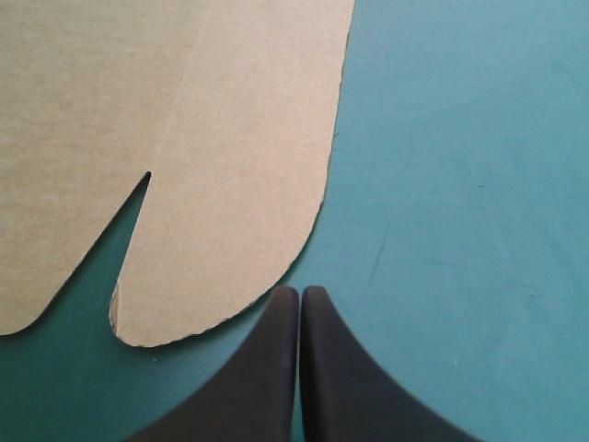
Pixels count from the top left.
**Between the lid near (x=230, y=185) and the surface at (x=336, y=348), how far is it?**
6.9 inches

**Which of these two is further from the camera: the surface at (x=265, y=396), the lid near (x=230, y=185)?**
the lid near (x=230, y=185)

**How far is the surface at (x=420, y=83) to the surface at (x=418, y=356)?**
6.5 inches

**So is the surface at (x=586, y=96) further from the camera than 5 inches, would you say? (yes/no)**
yes

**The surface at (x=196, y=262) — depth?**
9.2 inches

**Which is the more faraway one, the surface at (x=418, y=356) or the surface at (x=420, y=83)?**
the surface at (x=420, y=83)

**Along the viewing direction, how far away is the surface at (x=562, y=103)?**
11.1 inches

